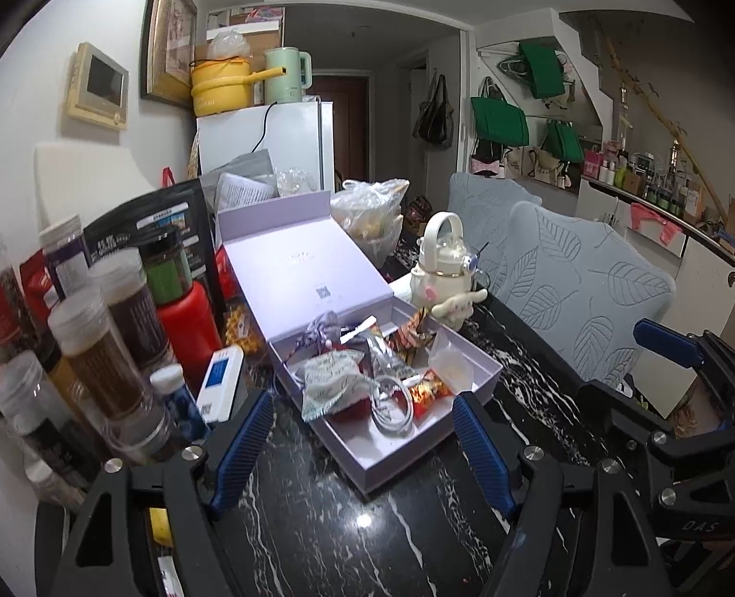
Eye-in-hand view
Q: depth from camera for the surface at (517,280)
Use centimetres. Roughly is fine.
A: 64 centimetres
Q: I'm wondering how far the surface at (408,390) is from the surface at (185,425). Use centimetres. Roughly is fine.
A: 25 centimetres
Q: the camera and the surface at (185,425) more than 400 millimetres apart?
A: no
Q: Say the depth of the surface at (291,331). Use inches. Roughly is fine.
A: 16 inches
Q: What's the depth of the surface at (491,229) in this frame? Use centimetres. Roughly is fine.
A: 90 centimetres
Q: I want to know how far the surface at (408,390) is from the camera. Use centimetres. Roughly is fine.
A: 35 centimetres
